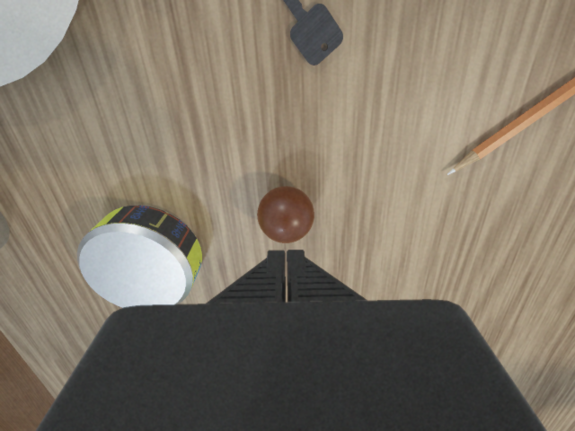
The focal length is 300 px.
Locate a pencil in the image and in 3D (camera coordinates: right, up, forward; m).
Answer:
[518,125], at (0.143, 0.056, 0.188)

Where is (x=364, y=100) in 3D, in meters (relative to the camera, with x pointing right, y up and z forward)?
(0.048, 0.073, 0.191)

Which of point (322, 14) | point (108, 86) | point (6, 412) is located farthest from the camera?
point (6, 412)

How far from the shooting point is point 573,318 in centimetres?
28.2

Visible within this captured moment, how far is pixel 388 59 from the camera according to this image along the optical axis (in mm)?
179

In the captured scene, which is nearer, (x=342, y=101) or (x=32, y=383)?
(x=342, y=101)

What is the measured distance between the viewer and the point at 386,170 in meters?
0.214

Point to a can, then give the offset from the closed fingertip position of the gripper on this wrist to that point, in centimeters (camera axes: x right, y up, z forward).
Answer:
(140, 257), offset (-10.4, -1.0, 8.7)

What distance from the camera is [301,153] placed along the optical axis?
0.689 feet

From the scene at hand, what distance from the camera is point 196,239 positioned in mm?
242

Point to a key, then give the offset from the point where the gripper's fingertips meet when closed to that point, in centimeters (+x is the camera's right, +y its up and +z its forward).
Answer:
(314, 31), offset (1.6, 12.3, 4.2)

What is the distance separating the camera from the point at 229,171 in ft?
0.715

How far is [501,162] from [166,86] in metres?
0.229

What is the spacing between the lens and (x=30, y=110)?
0.658ft

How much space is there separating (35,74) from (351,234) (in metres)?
0.239

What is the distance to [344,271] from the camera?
262 millimetres

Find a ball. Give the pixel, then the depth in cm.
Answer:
[286,215], 19.2 cm

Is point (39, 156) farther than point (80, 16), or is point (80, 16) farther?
point (39, 156)

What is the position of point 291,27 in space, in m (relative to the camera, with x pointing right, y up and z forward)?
(0.002, 0.107, 0.173)

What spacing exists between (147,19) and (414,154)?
7.25 inches

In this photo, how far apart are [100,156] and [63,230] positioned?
8.1 cm
